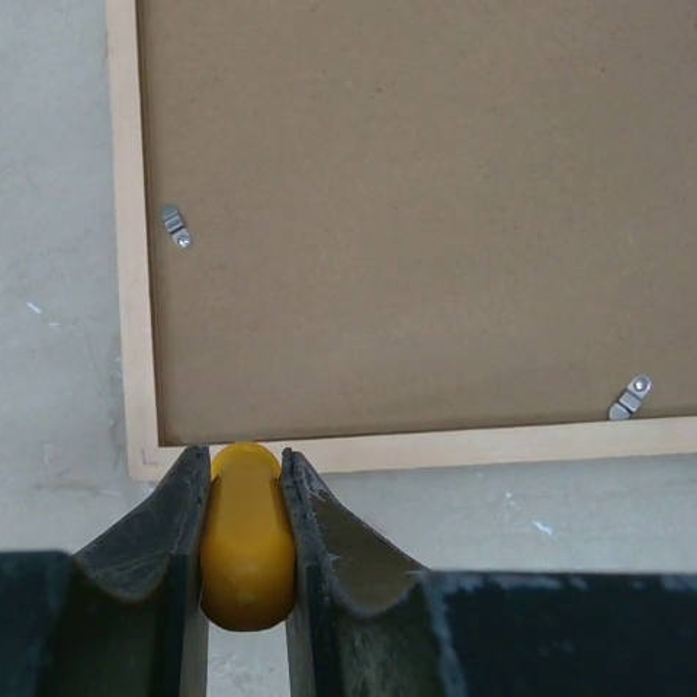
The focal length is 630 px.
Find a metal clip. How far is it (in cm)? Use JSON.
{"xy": [625, 407], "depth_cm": 26.0}
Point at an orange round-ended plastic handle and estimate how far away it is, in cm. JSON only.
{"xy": [249, 537], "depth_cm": 9.8}
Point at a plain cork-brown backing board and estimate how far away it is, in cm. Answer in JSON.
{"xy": [517, 211], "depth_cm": 27.2}
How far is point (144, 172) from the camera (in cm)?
29.7
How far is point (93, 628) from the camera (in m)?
0.043
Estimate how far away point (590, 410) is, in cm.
26.3
